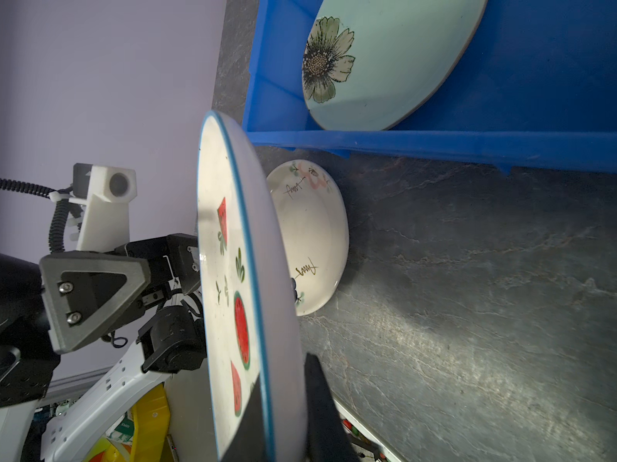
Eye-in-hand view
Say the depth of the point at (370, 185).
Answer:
It's roughly 30.1 cm from the lens.
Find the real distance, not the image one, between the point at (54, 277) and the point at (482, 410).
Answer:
The distance is about 33.5 cm.
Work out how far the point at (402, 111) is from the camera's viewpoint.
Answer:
Estimated at 24.7 cm.
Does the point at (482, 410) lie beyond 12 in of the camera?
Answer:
No.
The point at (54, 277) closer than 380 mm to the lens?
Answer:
Yes.
